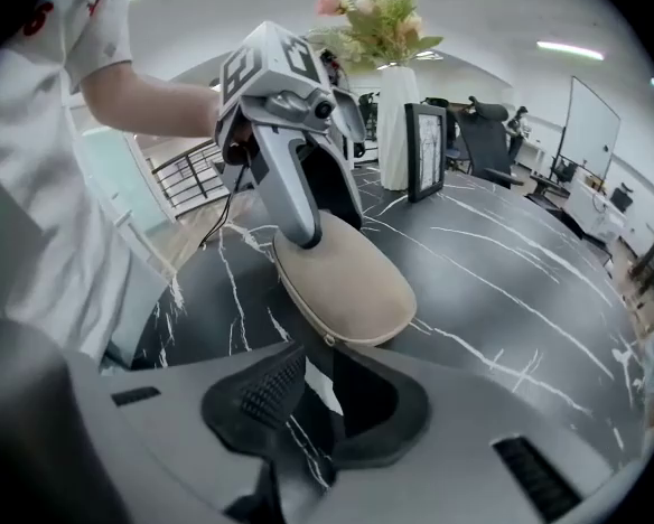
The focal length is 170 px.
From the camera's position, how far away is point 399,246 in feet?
0.644

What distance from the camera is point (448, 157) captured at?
1.599m

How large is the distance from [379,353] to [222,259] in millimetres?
243

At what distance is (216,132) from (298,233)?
0.126 meters

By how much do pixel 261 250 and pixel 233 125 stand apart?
15.9 cm

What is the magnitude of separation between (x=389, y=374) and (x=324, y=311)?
0.054 metres

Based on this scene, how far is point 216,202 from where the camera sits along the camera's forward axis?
8.187 feet

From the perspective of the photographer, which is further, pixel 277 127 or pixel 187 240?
pixel 187 240

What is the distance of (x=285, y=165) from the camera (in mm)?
107

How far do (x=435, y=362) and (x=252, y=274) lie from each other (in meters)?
0.207

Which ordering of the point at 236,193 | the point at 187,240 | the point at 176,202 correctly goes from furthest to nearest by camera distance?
the point at 176,202
the point at 187,240
the point at 236,193

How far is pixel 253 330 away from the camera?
147 mm

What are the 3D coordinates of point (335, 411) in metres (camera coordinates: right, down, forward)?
(0.006, 0.104, 0.095)

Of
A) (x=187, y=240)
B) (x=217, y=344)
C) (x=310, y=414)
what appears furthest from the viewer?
(x=187, y=240)

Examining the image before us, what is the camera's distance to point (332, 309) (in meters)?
0.103

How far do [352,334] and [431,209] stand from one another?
24.7 cm

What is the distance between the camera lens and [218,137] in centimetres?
11.4

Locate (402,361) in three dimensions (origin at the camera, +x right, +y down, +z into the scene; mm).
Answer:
(38, 50, 74)

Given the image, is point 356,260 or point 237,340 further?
point 237,340

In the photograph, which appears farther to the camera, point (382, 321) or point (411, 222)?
point (411, 222)

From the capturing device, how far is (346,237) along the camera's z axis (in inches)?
4.92

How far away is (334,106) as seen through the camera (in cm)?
12.7

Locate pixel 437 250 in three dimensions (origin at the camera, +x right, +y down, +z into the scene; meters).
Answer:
(0.133, -0.014, 0.183)
